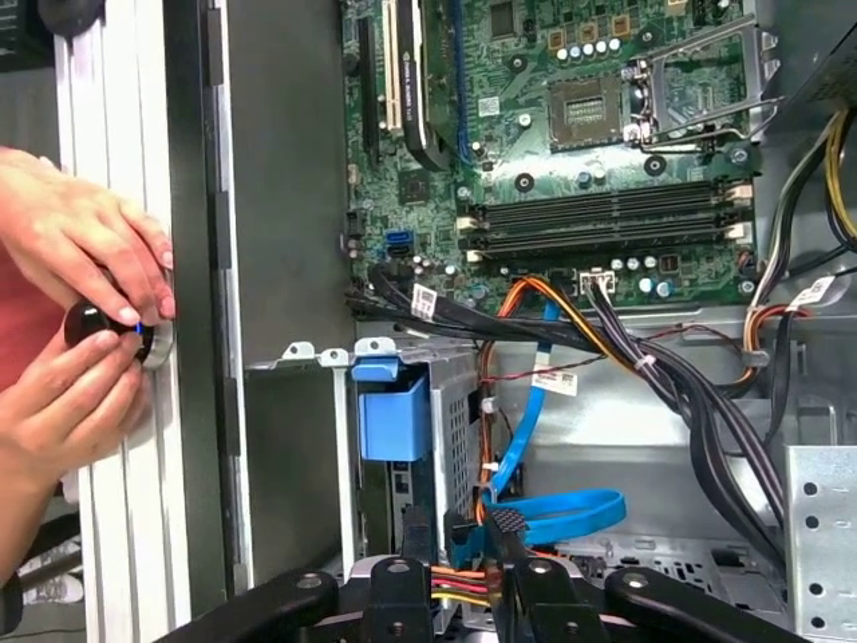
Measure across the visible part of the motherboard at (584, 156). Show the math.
Actual size ≈ 25.2 cm
Edges: (348, 156), (758, 156)
Apparent size = 758 − 348 = 410 px
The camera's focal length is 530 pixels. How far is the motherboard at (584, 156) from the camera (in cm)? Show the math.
Distance = focal length × actual size / apparent size = 530 × 25.2 / 410 = 32.6 cm
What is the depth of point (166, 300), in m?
0.421
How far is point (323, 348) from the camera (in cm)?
31.6
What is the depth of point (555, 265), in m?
0.318
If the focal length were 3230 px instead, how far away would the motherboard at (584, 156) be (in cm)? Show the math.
Distance = focal length × actual size / apparent size = 3230 × 25.2 / 410 = 198.5 cm
